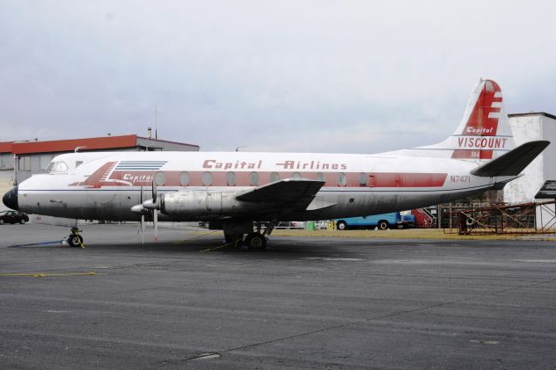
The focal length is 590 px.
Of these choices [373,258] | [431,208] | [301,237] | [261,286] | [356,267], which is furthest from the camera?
[431,208]

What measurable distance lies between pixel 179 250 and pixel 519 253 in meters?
13.8

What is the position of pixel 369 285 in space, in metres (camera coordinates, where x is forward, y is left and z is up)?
(13.58, -2.10, -2.31)

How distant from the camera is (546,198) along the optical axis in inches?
2254

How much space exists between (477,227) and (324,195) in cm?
2401

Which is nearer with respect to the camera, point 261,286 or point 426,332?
point 426,332

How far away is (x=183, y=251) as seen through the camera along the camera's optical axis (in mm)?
24252

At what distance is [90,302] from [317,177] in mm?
16100

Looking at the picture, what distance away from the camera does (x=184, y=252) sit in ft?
78.0

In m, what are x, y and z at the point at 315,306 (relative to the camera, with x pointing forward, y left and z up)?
(10.64, -0.68, -2.19)

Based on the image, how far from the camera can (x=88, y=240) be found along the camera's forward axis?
108 ft

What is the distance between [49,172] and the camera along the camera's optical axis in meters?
26.1

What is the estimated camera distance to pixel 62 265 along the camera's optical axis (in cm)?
1791

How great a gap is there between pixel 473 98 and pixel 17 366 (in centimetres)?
2646

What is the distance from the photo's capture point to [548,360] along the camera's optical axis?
6775mm

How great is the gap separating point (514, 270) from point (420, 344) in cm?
1045

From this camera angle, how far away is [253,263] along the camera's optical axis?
19.1 metres

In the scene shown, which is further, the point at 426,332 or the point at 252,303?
the point at 252,303

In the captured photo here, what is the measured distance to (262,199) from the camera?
2330 cm

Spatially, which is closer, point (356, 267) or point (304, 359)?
point (304, 359)

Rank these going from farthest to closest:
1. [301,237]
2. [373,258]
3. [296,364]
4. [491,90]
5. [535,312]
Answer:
[301,237]
[491,90]
[373,258]
[535,312]
[296,364]

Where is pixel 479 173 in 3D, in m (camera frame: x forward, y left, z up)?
(27.81, -9.54, 0.54)

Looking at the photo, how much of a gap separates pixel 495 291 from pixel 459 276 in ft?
9.50
